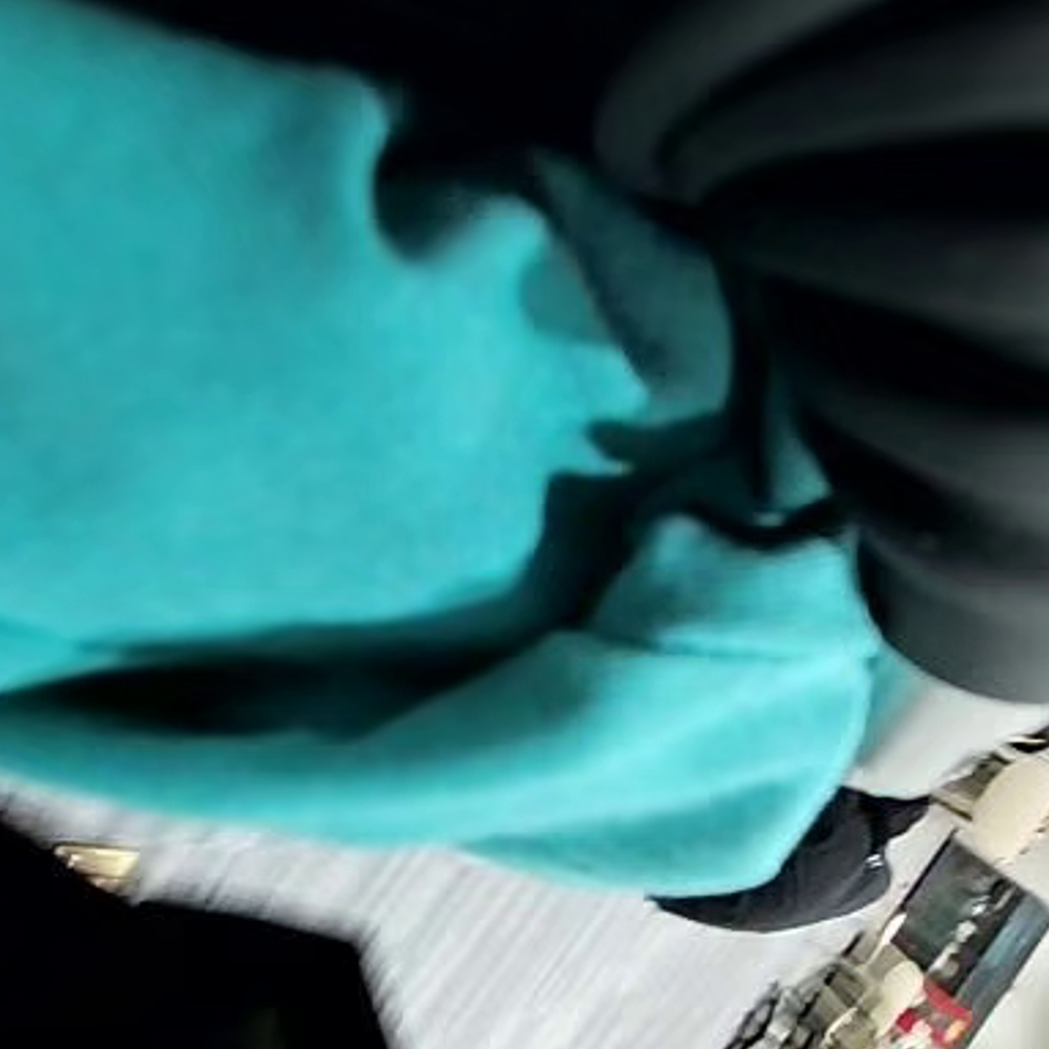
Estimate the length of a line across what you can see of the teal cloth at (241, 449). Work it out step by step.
True span ~ 7.4 cm
Edges: (190, 813), (296, 67)
Apparent span = sqrt((296 - 190)**2 + (813 - 67)**2) = 753 px
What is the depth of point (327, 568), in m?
0.084
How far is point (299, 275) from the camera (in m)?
0.073
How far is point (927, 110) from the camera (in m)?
0.064
